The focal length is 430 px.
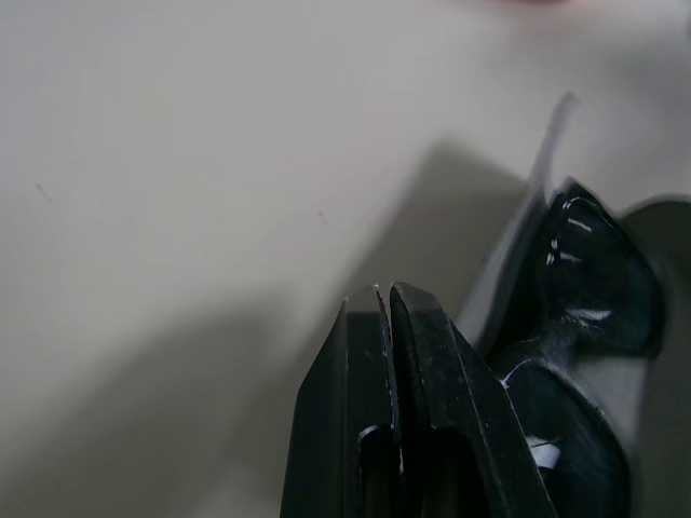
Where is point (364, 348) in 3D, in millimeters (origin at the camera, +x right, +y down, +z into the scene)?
(3, 14, 69)

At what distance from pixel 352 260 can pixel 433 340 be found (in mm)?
73

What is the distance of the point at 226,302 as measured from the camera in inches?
4.84

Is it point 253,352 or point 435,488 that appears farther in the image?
point 253,352

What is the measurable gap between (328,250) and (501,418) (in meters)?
0.089

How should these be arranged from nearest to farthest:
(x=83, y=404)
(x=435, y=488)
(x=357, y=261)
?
1. (x=435, y=488)
2. (x=83, y=404)
3. (x=357, y=261)

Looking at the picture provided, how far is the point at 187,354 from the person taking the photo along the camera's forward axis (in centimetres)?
11.3

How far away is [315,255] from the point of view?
0.138 m

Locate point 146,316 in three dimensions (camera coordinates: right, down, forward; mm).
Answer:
(-55, 15, 115)

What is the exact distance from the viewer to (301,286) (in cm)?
13.2

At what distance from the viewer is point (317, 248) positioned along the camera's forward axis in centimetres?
14.0

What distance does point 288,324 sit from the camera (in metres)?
0.125

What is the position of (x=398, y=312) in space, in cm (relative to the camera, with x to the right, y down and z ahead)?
(1.0, 0.9, 7.8)

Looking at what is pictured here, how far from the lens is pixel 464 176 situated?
17.0 cm

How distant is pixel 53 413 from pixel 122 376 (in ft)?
0.053

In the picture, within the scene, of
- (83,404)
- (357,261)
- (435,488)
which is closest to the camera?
(435,488)

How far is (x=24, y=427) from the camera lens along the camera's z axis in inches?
3.79

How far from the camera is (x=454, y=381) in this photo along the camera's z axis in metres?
0.063

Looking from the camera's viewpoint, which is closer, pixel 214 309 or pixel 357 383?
pixel 357 383

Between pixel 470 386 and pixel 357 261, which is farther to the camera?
pixel 357 261
